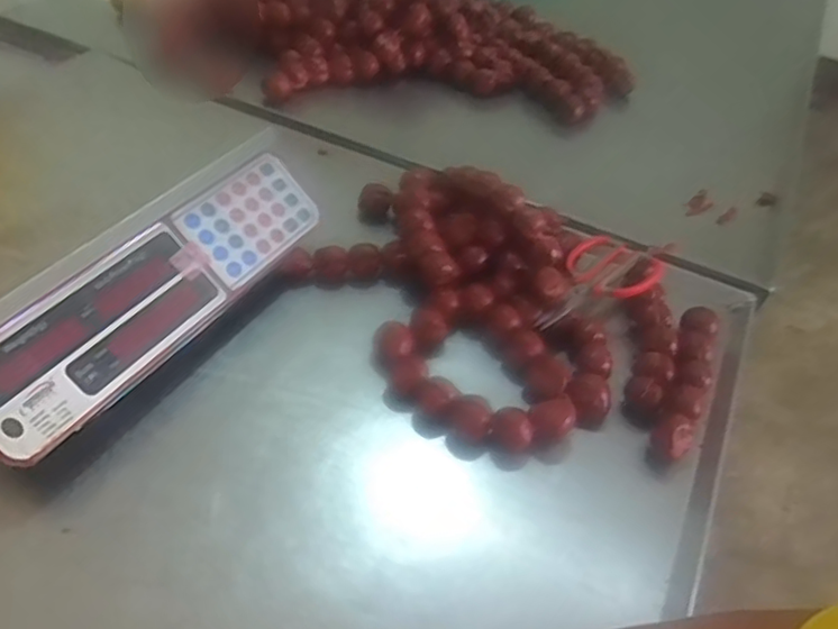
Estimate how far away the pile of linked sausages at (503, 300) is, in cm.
60.4
